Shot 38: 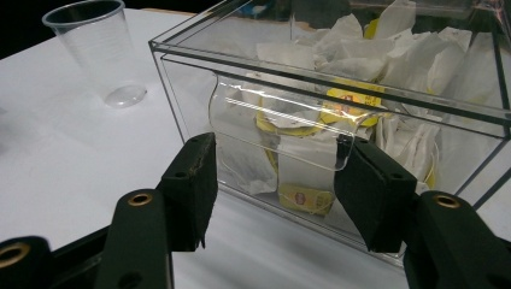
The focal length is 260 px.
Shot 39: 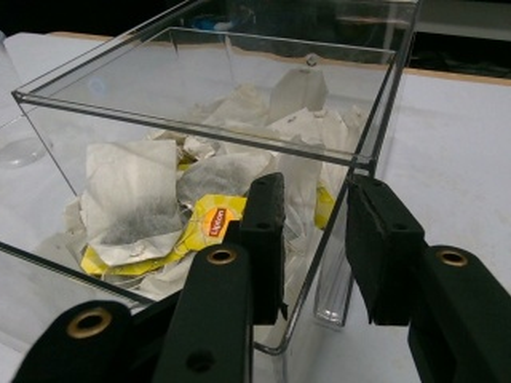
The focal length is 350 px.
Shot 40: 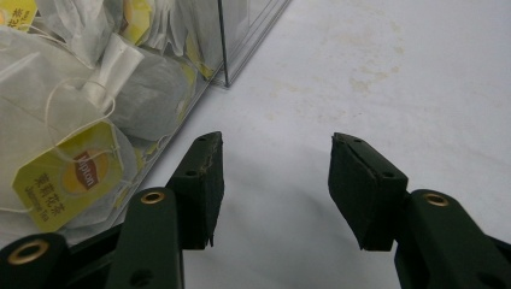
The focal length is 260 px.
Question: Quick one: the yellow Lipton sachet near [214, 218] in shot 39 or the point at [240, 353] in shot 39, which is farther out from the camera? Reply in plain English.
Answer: The yellow Lipton sachet near [214, 218] in shot 39 sits farther back.

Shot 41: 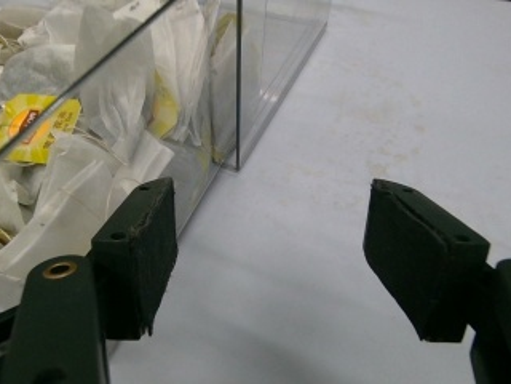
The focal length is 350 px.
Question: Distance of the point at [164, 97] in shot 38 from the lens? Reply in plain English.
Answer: I'd estimate 29.6 cm.

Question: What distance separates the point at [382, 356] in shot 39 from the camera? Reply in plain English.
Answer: Around 16.6 cm.

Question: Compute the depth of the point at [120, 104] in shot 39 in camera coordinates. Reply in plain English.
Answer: 20.2 cm, roughly.

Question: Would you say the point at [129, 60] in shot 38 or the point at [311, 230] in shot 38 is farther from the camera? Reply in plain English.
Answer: I think the point at [129, 60] in shot 38.

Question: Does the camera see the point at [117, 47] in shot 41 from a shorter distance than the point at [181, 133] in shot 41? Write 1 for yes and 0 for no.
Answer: 1

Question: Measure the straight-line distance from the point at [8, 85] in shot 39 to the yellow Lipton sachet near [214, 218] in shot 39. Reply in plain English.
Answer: Around 22.7 cm, point to point.

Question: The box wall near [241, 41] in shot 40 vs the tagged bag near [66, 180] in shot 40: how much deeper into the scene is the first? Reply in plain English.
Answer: It's 10.1 cm farther away.

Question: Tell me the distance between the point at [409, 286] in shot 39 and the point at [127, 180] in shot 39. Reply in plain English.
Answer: Approximately 13.3 cm.

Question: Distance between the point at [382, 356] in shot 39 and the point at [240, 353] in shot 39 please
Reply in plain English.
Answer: roughly 14.7 cm

